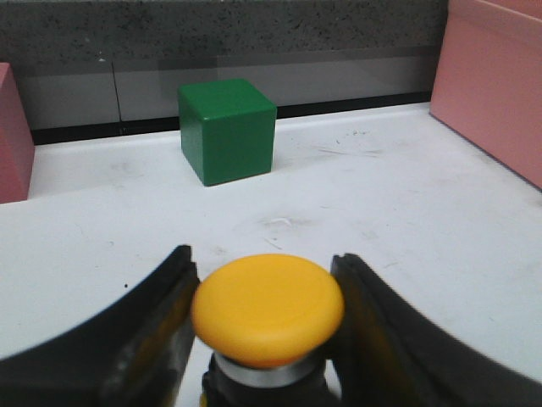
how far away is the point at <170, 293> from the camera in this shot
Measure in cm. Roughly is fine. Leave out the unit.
9
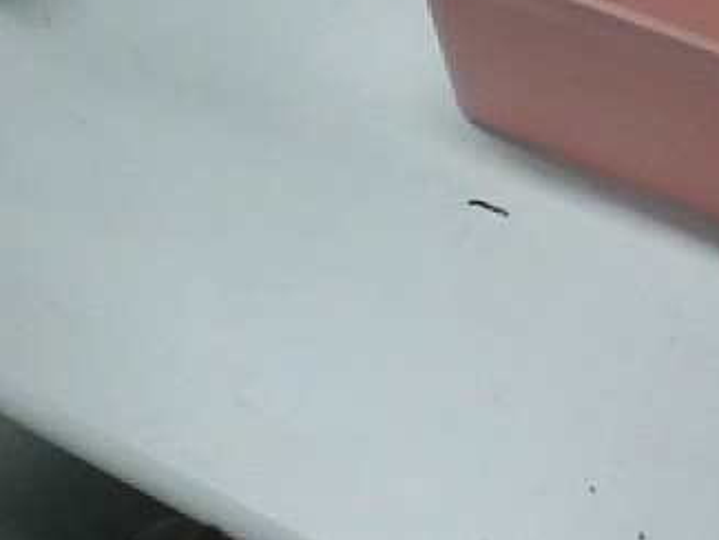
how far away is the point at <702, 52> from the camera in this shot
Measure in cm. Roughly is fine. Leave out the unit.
28
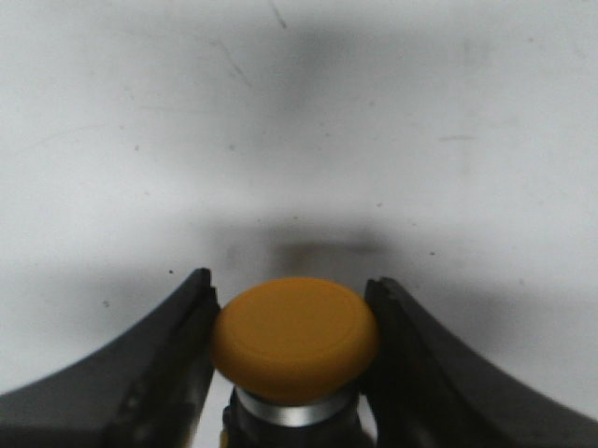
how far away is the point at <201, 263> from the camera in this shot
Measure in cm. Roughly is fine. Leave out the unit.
14
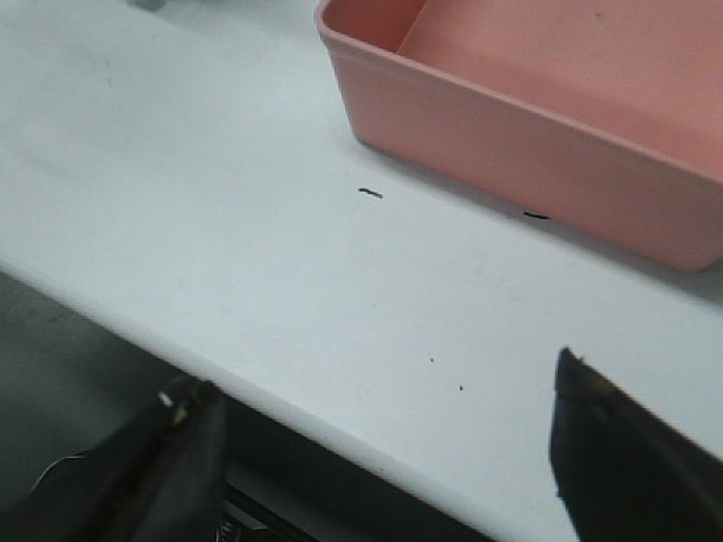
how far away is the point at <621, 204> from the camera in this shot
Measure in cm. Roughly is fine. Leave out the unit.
32
